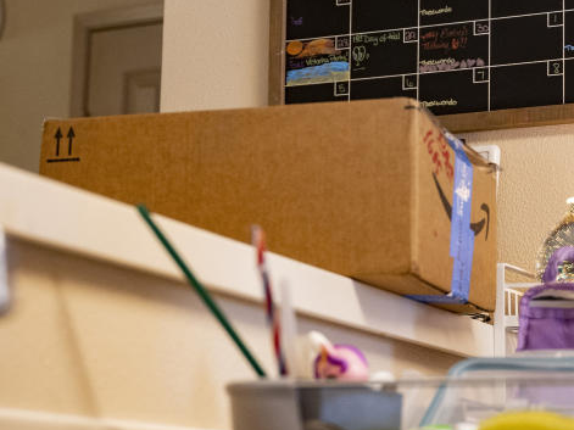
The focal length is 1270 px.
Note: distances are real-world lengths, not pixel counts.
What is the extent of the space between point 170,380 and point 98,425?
0.10m

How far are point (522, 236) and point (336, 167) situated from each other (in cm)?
77

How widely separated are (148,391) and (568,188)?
1223 mm

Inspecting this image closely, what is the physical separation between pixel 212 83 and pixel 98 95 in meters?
1.45

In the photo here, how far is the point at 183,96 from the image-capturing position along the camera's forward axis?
2220mm

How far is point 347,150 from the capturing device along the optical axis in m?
1.29

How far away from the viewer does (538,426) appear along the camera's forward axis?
2.35 ft

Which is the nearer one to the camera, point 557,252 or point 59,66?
point 557,252

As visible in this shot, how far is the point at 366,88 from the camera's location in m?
2.14

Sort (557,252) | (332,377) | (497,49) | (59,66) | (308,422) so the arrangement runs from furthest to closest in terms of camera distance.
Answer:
1. (59,66)
2. (497,49)
3. (557,252)
4. (332,377)
5. (308,422)

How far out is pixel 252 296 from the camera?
1.00 meters

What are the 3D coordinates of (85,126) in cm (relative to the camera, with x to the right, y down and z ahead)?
(-23, -10, 142)

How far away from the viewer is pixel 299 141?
1.31 metres

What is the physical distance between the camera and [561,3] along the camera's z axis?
79.4 inches

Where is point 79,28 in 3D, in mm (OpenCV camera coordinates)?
(-592, -532, 3598)

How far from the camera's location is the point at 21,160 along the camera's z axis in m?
3.63

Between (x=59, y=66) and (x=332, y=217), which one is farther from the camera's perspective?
(x=59, y=66)

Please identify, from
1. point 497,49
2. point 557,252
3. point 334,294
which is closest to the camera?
point 334,294

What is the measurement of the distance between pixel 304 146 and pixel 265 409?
588 mm

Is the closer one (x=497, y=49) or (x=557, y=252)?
(x=557, y=252)

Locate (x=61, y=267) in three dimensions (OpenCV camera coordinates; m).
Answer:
(-0.14, 0.03, 0.79)

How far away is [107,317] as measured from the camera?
0.83 meters

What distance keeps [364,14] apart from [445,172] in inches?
33.3
